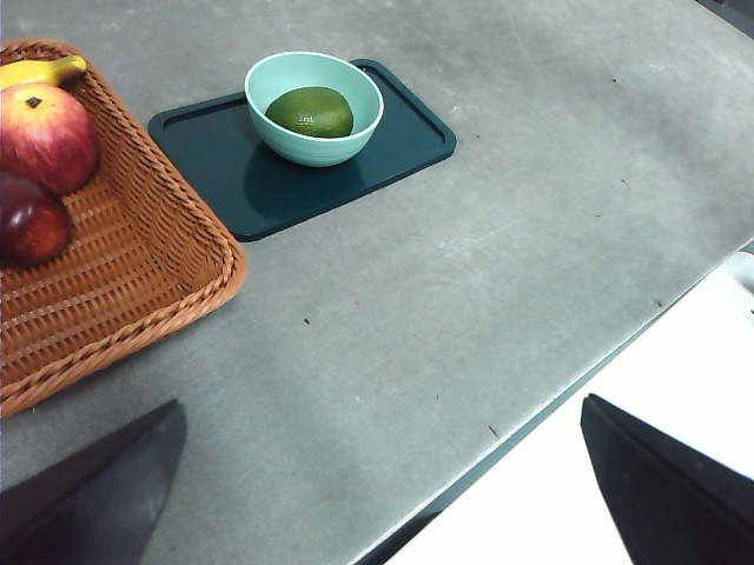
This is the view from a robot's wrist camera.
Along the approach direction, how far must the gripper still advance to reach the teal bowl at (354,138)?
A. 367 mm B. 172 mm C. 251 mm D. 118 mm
A. 367 mm
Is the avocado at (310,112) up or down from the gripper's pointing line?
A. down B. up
B. up
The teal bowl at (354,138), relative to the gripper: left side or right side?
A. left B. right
A. left
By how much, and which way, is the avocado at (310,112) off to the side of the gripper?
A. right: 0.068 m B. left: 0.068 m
B. left: 0.068 m
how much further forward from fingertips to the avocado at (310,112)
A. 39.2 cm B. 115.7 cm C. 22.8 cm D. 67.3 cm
A. 39.2 cm
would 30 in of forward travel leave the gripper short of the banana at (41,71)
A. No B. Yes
A. No
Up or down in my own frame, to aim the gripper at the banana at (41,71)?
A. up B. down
A. up
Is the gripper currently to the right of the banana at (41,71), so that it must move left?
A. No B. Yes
B. Yes
